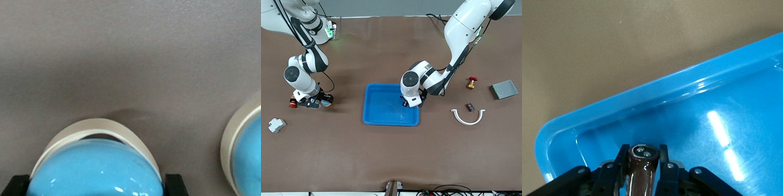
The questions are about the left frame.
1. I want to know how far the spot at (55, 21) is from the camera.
0.163 metres.
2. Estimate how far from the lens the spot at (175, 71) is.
0.167 metres.
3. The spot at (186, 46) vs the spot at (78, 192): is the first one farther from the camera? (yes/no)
Yes.
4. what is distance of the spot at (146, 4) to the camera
0.160 metres.
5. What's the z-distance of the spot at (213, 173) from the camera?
0.177 metres.
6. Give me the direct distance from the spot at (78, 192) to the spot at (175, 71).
0.075 metres.
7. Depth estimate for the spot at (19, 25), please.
0.164 metres.
